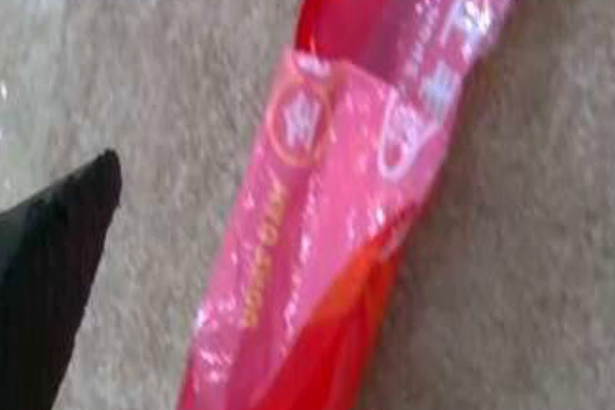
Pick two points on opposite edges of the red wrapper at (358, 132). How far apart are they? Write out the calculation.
Real span ~ 4.6 cm
Edge pixels: (268, 102), (443, 160)
Span in pixels = sqrt((443 - 268)**2 + (160 - 102)**2) = 184 px
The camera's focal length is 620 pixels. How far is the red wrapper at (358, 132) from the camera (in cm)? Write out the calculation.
Distance = focal length * real span / span in pixels = 620 * 4.6 / 184 = 15.5 cm
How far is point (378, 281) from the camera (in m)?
0.148
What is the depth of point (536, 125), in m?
0.156
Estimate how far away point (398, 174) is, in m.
0.144
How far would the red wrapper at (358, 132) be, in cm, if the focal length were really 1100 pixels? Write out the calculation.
Distance = focal length * real span / span in pixels = 1100 * 4.6 / 184 = 27.5 cm
